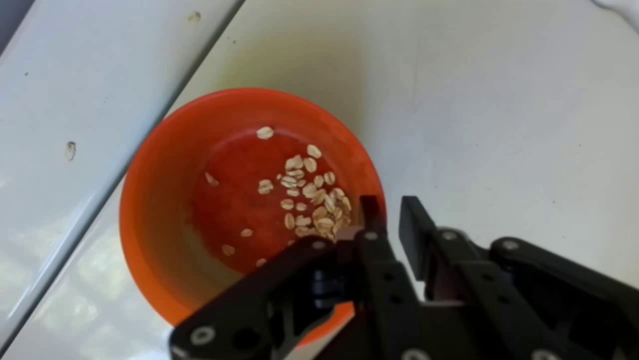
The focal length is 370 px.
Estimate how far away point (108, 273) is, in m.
0.226
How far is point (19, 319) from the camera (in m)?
0.229
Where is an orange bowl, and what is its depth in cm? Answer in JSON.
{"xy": [185, 215], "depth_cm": 19.8}
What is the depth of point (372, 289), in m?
0.092
